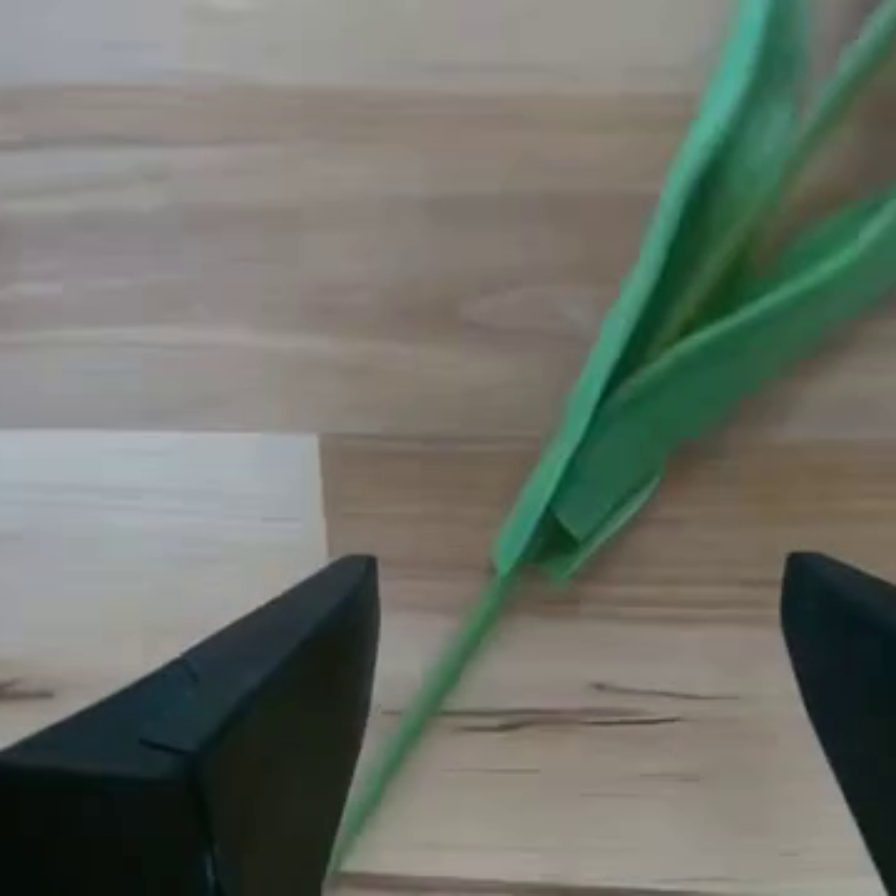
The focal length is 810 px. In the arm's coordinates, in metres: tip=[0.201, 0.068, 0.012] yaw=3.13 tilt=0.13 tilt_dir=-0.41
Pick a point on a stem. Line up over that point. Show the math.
Stem: pixel (449, 673)
Going straight down, the gripper lands at: (598, 518)
Gap right in the picture ~ -0.026 m
Gap up in the picture ~ -0.031 m
Picture right, in the arm's axes = (cos(yaw), sin(yaw)) = (cos(3.13), sin(3.13)) = (-1.000, 0.012)
Picture up, in the arm's axes = (-sin(yaw), cos(yaw)) = (-0.012, -1.000)
Move = gap right * picture right + gap up * picture up = -0.026 * (-1.000, 0.012) + (-0.031) * (-0.012, -1.000) = (0.026, 0.031) m
Goal = tip + move = (0.201, 0.068) + (0.026, 0.031) = (0.227, 0.099) m
Length of the move = sqrt(0.026**2 + 0.031**2) = 0.040 m
Lined up before the move (within 0.02 m)? 0.040 >= 0.02, so no
